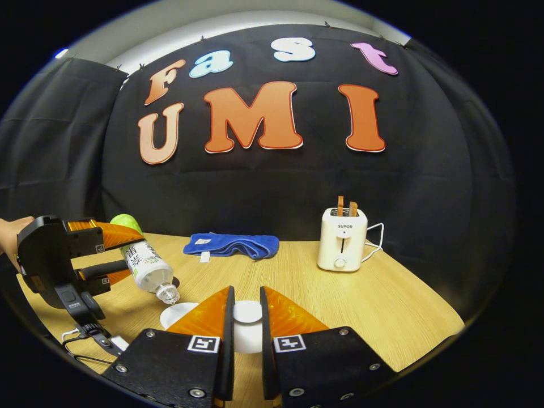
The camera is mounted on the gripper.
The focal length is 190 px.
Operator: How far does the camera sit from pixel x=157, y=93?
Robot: approx. 67.9cm
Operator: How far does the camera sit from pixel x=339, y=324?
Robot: approx. 23.7cm
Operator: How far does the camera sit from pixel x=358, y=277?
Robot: approx. 39.4cm
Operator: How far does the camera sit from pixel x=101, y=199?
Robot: approx. 76.8cm
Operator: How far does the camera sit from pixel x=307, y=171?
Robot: approx. 62.0cm
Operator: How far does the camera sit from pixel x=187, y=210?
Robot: approx. 72.8cm
